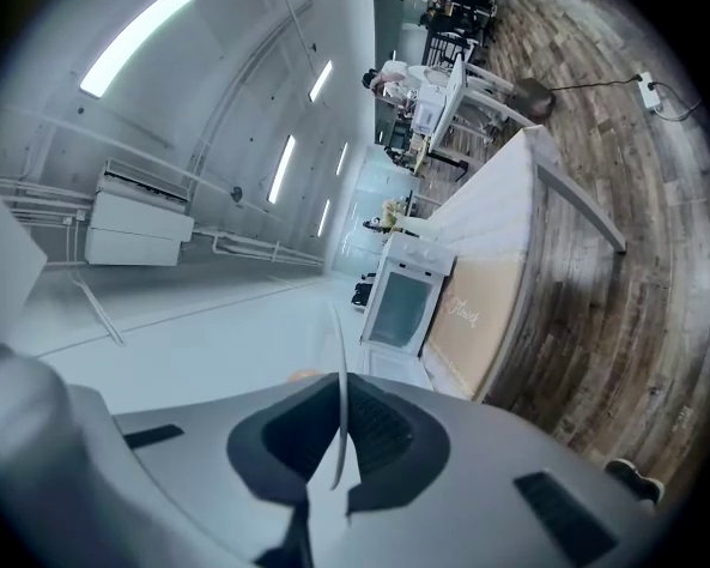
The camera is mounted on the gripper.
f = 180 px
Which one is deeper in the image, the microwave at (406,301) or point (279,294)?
Point (279,294) is the farther one.
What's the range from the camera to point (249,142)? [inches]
Approximately 94.6 inches.
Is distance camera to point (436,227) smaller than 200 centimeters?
Yes
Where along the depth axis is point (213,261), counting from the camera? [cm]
It's about 242.8 centimeters away.
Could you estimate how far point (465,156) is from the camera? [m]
Point (465,156) sits about 1.579 meters away.
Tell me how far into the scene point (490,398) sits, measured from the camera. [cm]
Depth: 94.5 centimeters.
